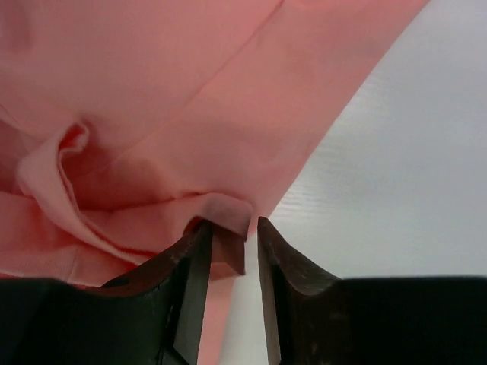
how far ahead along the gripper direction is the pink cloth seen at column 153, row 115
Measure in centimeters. 2.4 centimetres
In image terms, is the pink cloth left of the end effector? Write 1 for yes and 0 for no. 1
